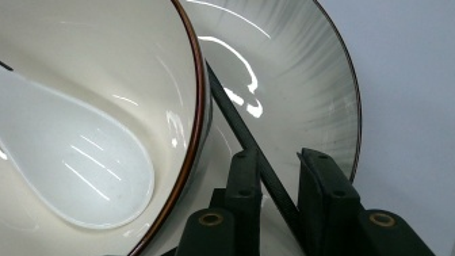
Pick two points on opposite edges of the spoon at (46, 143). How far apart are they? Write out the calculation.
True size ≈ 3.5 cm
Opposite edges: (27, 181), (71, 97)
Size in pixels = √((71 − 27)² + (181 − 97)²) = 95 px
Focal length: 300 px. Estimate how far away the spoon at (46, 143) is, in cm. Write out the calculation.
Depth = focal length × true size ÷ size in pixels = 300 × 3.5 ÷ 95 = 11.1 cm
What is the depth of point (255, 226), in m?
0.08
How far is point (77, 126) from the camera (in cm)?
11.2
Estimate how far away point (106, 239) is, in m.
0.12
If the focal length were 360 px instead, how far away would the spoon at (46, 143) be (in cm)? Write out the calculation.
Depth = focal length × true size ÷ size in pixels = 360 × 3.5 ÷ 95 = 13.3 cm
